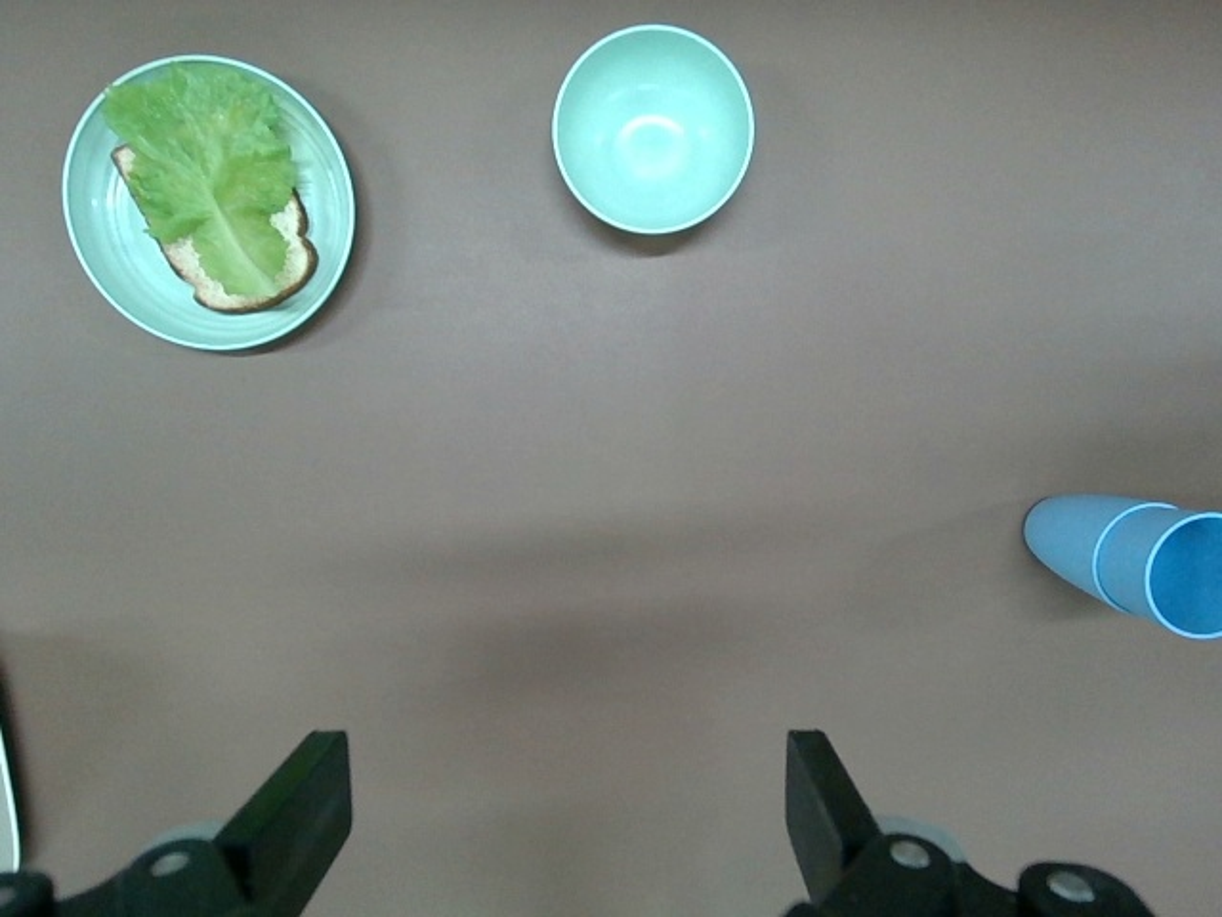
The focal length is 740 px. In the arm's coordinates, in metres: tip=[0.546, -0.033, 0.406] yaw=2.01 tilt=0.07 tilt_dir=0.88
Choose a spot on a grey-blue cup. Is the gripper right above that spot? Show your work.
Grey-blue cup: at (1148, 558)
Going straight down, the gripper lands at: (587, 465)
Offset right in the image ≈ 0.344 m
Offset up in the image ≈ -0.042 m
Image right, in the arm's axes = (cos(yaw), sin(yaw)) = (cos(2.01), sin(2.01)) = (-0.425, 0.905)
Image up, in the arm's axes = (-sin(yaw), cos(yaw)) = (-0.905, -0.425)
Move = offset right * image right + offset up * image up = 0.344 * (-0.425, 0.905) + (-0.042) * (-0.905, -0.425) = (-0.108, 0.329) m
Goal = tip + move = (0.546, -0.033) + (-0.108, 0.329) = (0.438, 0.296) m
Distance to move = sqrt((-0.108)^2 + 0.329^2) = 0.346 m
Lined up (within 0.02 m)? 0.346 >= 0.02, so no
